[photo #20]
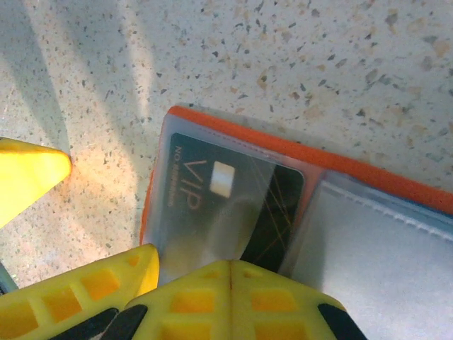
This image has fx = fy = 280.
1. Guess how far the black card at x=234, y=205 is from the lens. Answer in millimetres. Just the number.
98
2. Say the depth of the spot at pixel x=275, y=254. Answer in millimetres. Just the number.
89
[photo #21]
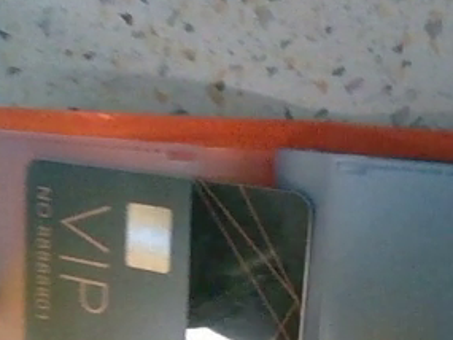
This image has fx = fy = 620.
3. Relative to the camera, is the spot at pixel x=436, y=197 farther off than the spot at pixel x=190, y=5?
no
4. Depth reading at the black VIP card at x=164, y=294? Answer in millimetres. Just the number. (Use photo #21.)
105
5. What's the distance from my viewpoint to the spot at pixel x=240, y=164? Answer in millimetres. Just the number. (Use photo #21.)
102
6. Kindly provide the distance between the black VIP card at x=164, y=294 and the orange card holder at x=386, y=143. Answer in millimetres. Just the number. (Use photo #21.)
44
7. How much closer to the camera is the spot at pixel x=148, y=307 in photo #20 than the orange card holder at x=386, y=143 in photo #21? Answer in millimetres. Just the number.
31
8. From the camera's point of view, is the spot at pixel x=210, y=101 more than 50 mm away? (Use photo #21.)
yes
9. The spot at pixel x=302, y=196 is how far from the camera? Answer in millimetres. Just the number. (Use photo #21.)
95
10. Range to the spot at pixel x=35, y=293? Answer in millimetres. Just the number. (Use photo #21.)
118
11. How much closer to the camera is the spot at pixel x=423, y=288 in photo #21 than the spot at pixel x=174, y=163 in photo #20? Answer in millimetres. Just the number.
25
